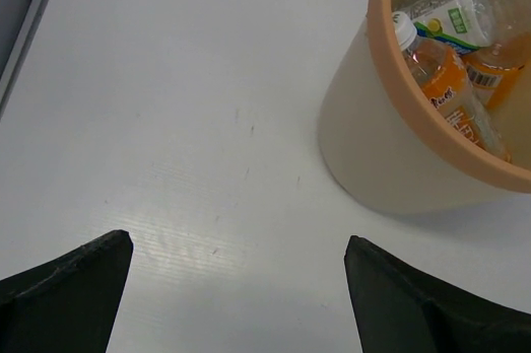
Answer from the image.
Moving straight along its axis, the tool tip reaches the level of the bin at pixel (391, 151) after 15.0 centimetres.
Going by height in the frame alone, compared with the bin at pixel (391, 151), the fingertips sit lower.
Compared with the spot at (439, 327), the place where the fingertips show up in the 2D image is higher.
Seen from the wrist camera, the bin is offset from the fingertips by 11.6 centimetres right.
